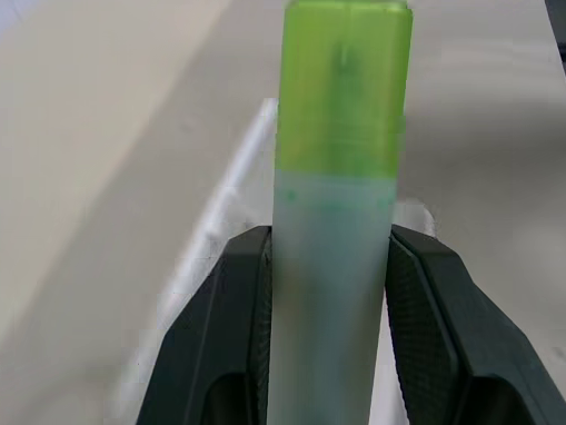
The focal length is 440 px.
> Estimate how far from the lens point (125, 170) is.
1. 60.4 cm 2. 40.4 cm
2. 40.4 cm
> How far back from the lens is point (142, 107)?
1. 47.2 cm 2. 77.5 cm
1. 47.2 cm
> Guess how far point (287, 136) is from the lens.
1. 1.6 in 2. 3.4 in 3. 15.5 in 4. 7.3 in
2. 3.4 in
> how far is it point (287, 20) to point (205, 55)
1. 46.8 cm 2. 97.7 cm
1. 46.8 cm
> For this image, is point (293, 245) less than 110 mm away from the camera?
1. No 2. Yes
2. Yes
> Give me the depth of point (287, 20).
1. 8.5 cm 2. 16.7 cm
1. 8.5 cm
